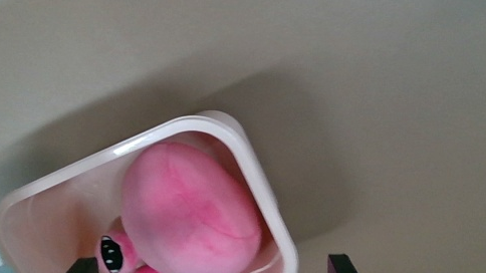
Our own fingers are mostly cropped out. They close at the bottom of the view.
To center on the toy, the arm must translate left.
In the pointing direction, the distance still to close between the jaws and the toy is 25cm.
